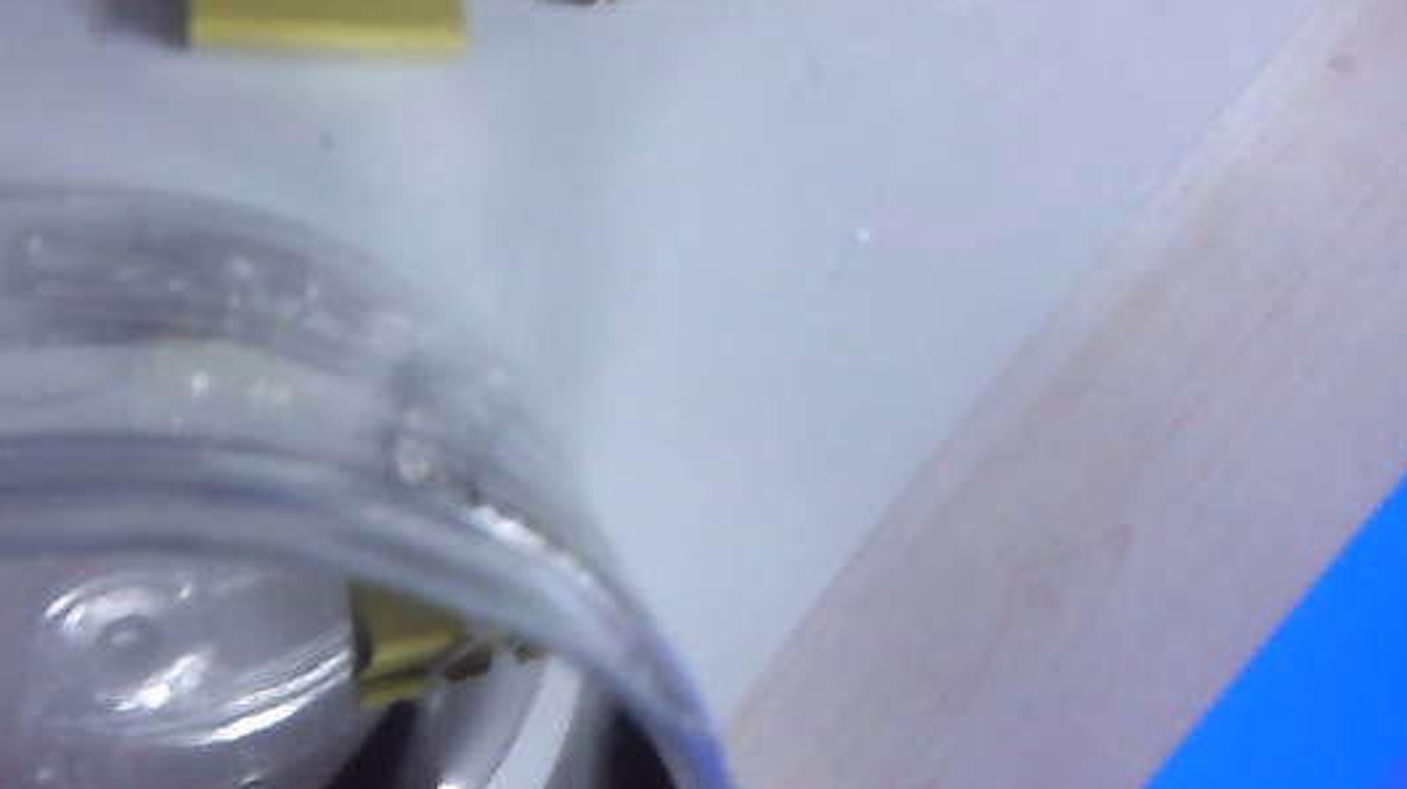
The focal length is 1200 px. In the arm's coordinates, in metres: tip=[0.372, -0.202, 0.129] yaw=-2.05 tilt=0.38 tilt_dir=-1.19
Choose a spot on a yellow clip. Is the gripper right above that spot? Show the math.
Yellow clip: at (409, 636)
Going straight down, the gripper lands at: (457, 500)
Error right in the picture: about -0.006 m
Error up in the picture: about -0.014 m
Picture right, in the arm's axes = (cos(yaw), sin(yaw)) = (cos(-2.05), sin(-2.05)) = (-0.461, -0.887)
Picture up, in the arm's axes = (-sin(yaw), cos(yaw)) = (0.887, -0.461)
Move = error right * picture right + error up * picture up = -0.006 * (-0.461, -0.887) + (-0.014) * (0.887, -0.461) = (-0.010, 0.012) m
New position = tip + move = (0.372, -0.202) + (-0.010, 0.012) = (0.362, -0.190) m
Length of the move = sqrt((-0.010)^2 + 0.012^2) = 0.016 m
Lined up (within 0.02 m)? 0.016 < 0.02, so yes
